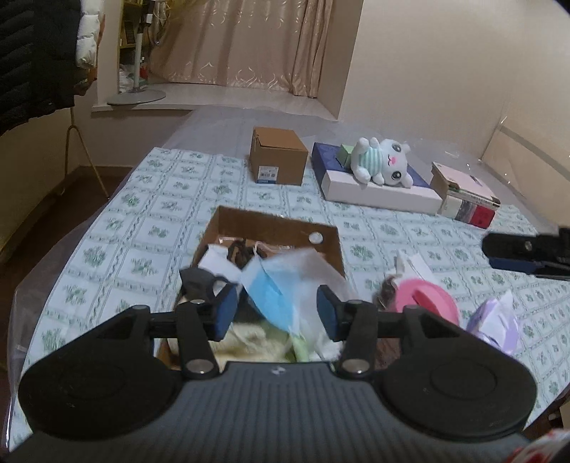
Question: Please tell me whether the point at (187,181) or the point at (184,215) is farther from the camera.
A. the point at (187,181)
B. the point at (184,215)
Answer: A.

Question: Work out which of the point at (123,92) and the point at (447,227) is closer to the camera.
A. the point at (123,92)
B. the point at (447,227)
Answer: B.

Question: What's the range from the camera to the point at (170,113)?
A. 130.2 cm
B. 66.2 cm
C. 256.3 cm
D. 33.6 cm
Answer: A.

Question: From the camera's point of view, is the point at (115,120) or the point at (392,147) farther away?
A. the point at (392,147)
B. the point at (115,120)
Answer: B.

